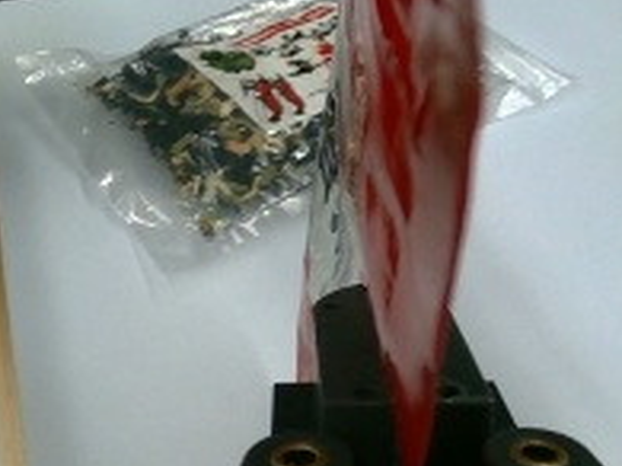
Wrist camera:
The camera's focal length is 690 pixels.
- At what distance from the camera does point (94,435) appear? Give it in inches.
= 10.7
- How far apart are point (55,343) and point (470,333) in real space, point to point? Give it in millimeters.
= 184
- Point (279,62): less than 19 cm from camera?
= No.
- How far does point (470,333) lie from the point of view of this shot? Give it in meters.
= 0.303
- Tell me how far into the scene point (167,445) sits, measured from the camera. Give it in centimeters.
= 26.9
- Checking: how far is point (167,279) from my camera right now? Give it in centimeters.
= 32.9
